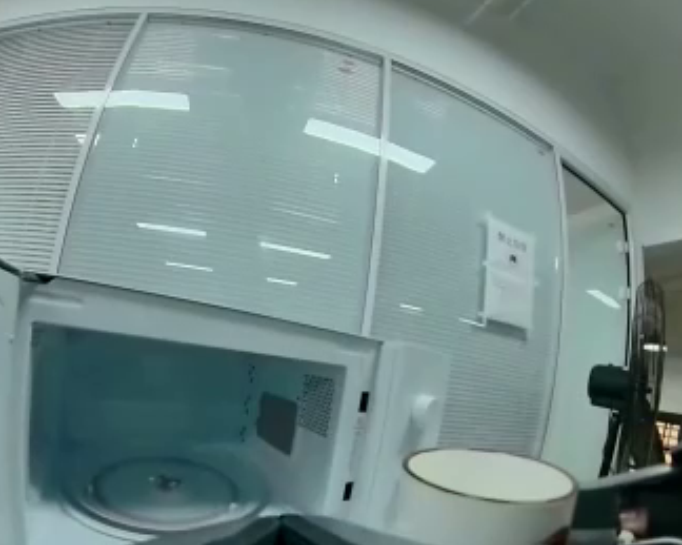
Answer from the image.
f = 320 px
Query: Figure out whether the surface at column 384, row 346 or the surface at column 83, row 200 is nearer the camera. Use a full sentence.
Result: In this photo, of the surface at column 83, row 200 and the surface at column 384, row 346, the one closer to the camera is the surface at column 384, row 346.
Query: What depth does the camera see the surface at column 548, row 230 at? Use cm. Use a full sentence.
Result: Along the camera's viewing axis, the surface at column 548, row 230 is 162.0 cm out.
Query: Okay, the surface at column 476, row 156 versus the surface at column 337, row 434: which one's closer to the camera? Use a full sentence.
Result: Out of the surface at column 476, row 156 and the surface at column 337, row 434, closest to the camera is the surface at column 337, row 434.
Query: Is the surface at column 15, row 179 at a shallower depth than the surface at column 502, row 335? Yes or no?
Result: yes
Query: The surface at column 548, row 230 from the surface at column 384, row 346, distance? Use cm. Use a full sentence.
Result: A straight line from the surface at column 548, row 230 to the surface at column 384, row 346 would be 167.2 cm long.
